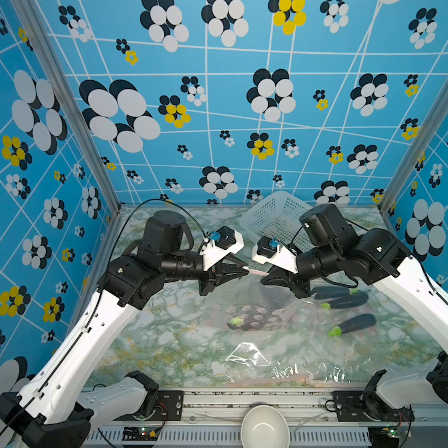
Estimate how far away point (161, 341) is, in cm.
87.1
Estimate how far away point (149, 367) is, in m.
0.819
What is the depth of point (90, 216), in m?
1.070
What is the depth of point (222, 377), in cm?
80.4
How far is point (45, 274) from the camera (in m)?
0.825
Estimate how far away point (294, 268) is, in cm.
55.1
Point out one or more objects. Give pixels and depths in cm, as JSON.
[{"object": "clear pink-dotted zip bag", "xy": [362, 343], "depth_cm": 86.1}, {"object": "eggplant with green stem", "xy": [364, 320], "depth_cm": 88.9}, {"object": "dark purple eggplant", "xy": [352, 302], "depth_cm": 91.4}]
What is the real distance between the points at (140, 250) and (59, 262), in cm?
55.7
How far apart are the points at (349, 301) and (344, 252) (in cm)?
50.9
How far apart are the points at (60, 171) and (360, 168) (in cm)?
108.6
